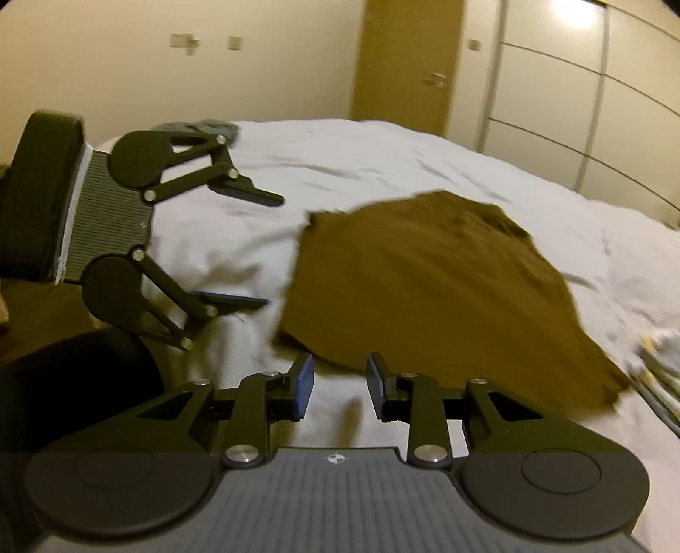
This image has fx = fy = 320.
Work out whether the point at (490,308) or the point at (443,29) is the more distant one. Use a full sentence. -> Checking the point at (490,308) against the point at (443,29), the farther from the camera turns out to be the point at (443,29).
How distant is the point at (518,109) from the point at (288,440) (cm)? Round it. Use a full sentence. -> In the real scene, the point at (288,440) and the point at (518,109) are separated by 231 centimetres, point to point.
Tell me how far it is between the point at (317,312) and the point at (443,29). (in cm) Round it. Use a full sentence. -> The distance of the point at (317,312) from the point at (443,29) is about 251 centimetres.
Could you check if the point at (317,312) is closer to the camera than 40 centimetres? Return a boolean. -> true
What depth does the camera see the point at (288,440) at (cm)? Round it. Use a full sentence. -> From the lens, the point at (288,440) is about 15 centimetres away.
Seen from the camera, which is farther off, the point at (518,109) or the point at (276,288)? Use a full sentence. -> Ranking the point at (518,109) and the point at (276,288) by depth, the farther comes out as the point at (518,109).
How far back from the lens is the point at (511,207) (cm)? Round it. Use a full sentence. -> The distance from the camera to the point at (511,207) comes out to 54 centimetres.
